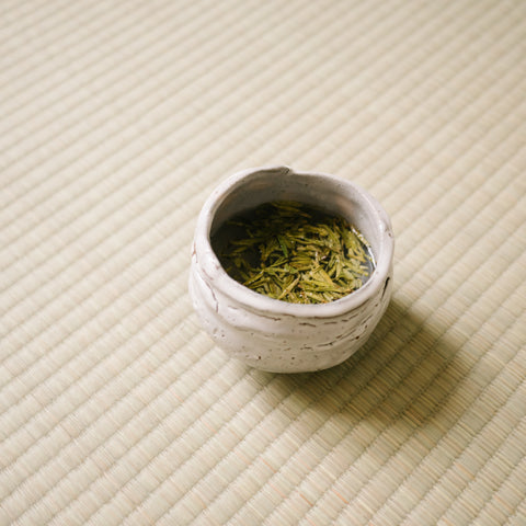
- Tell me how wide the ceramic cup located at (277, 318) is. No need to be exact.
- The ceramic cup located at (277, 318) measures 11 centimeters across.
- Does the cup rim have a width larger than 30 centimeters? Reply YES or NO.
- NO.
